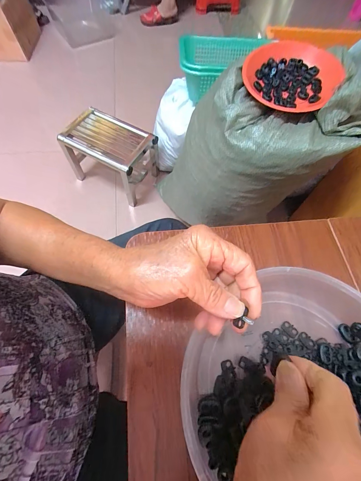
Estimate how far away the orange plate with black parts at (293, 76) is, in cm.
48.3
